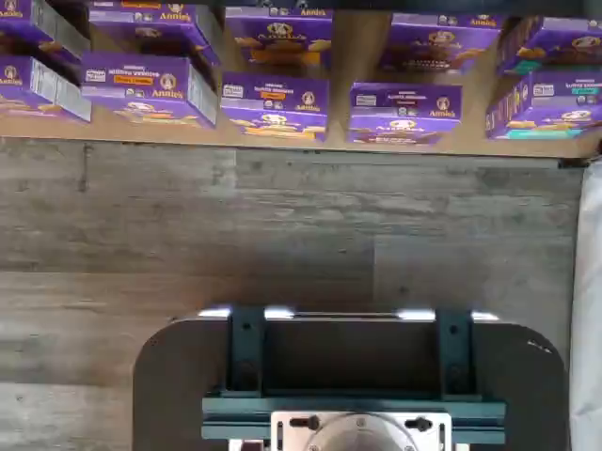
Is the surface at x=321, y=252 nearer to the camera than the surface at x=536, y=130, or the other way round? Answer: the surface at x=536, y=130
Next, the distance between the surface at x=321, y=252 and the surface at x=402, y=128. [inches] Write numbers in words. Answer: twelve inches
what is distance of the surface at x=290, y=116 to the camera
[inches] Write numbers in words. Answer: twenty-nine inches
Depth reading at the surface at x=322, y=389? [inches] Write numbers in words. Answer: twenty-five inches
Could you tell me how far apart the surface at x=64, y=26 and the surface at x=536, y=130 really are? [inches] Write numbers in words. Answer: twenty-eight inches
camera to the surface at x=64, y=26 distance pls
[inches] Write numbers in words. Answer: thirty-three inches
